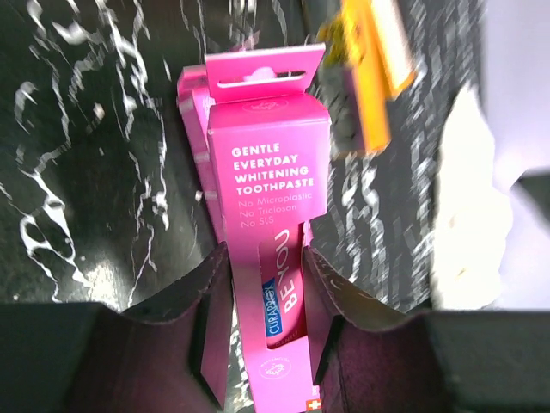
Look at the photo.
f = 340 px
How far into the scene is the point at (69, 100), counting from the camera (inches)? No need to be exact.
8 inches.
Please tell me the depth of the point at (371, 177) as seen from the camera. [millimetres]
416 millimetres.
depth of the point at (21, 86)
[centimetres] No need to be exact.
19 centimetres.
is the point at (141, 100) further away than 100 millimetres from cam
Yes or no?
Yes.
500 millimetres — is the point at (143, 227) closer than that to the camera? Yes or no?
Yes.
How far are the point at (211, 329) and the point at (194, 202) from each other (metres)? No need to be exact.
0.19 metres.
